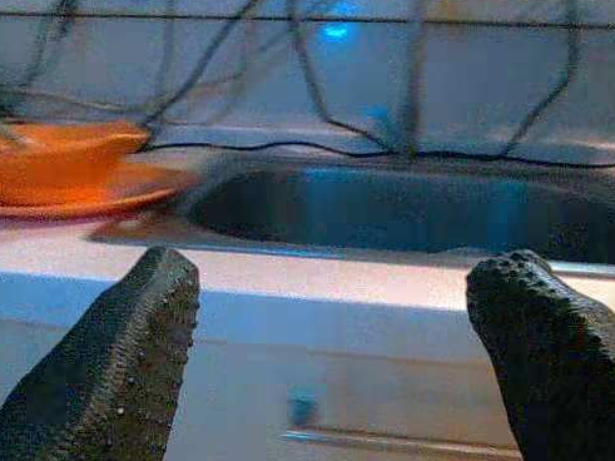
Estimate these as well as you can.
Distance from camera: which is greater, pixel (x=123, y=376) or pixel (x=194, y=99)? Pixel (x=194, y=99) is further away.
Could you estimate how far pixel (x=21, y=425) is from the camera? The depth is 5.8 centimetres.
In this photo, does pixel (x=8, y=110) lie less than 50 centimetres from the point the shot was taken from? no
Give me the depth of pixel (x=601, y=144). Roughly 74.4 centimetres.
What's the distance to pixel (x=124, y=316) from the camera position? Approximately 7.4 centimetres.
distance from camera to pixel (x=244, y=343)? It's about 31.1 centimetres away.
